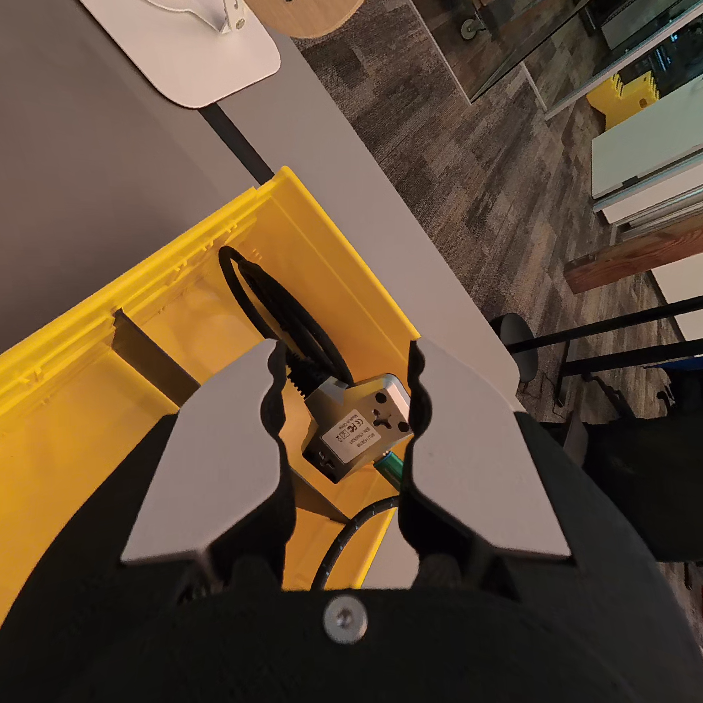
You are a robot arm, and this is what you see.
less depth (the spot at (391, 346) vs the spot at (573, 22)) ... the spot at (391, 346)
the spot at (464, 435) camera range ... 3 inches
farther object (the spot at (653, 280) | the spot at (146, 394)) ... the spot at (653, 280)
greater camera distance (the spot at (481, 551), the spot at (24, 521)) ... the spot at (24, 521)
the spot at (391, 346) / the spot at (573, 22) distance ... 241 inches
